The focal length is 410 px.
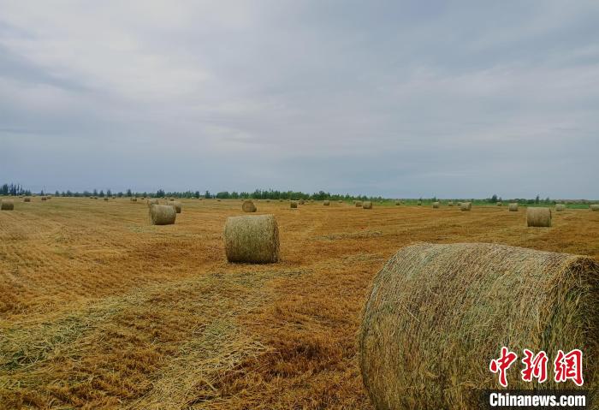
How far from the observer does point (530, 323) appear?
3342 mm

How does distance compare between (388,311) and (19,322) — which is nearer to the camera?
(388,311)

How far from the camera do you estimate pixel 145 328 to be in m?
7.08

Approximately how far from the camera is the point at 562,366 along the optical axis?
3.32 m

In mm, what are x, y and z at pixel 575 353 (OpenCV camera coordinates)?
(2309, 1239, 3416)

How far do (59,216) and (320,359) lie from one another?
3341 centimetres

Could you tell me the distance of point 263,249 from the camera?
13406mm

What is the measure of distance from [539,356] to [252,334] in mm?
4506

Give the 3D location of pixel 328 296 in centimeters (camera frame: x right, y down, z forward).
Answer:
(63, 202, 899)

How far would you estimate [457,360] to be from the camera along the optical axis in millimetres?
3602

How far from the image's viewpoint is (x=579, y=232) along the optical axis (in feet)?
69.9

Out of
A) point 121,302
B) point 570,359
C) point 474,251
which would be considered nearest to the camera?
point 570,359

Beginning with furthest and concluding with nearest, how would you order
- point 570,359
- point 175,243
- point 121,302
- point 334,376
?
point 175,243, point 121,302, point 334,376, point 570,359

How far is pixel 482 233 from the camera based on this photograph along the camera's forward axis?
21.5m

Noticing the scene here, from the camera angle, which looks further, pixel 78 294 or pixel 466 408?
pixel 78 294

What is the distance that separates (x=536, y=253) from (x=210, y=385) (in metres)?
4.04

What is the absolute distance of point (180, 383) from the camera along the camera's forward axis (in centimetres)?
520

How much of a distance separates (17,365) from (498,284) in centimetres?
628

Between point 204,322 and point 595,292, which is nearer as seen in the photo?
point 595,292

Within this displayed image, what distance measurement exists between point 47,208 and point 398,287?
47.6 meters

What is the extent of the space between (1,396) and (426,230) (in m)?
20.9

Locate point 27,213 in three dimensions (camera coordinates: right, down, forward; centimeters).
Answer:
(-2302, 73, 3459)

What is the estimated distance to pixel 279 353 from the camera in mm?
6027
